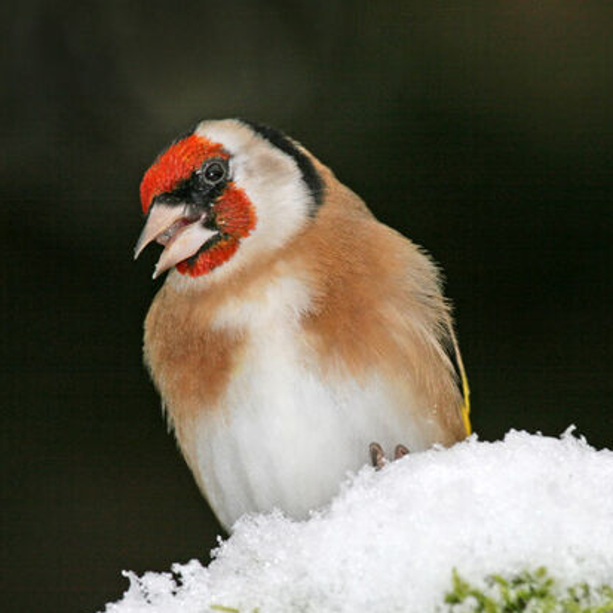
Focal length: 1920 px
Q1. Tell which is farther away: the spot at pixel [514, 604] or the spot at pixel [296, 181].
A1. The spot at pixel [296, 181] is the farther one.

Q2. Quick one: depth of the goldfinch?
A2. Around 38.3 centimetres.

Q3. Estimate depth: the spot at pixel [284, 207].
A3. Looks like 40.0 centimetres.

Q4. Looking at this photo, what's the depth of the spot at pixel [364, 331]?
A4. Maybe 38.7 centimetres.

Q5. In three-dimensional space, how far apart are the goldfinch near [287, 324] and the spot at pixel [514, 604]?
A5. Just about 11.5 centimetres.

